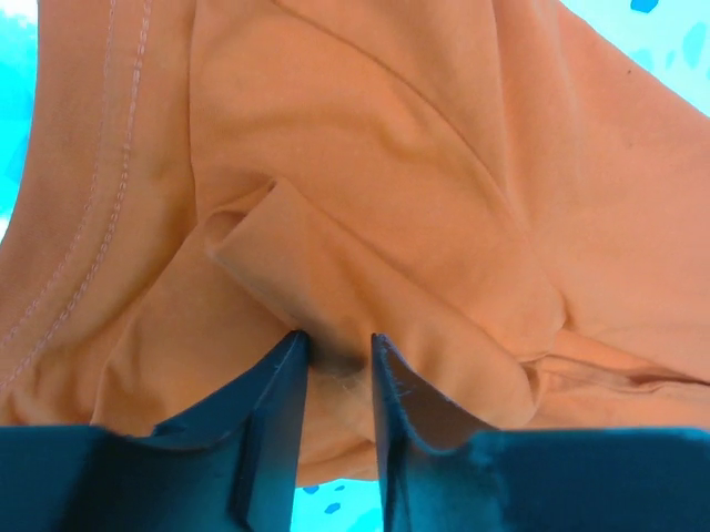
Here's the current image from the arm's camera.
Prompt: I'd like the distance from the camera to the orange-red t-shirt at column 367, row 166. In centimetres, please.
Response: 16.3 centimetres

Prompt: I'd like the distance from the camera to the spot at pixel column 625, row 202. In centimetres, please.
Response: 21.7 centimetres

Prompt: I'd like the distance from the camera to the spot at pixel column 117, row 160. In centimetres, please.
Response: 13.8 centimetres

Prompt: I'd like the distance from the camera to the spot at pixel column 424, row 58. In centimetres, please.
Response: 15.2 centimetres

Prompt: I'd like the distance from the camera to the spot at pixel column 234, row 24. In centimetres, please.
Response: 13.4 centimetres

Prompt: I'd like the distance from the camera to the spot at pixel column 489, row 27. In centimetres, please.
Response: 15.3 centimetres

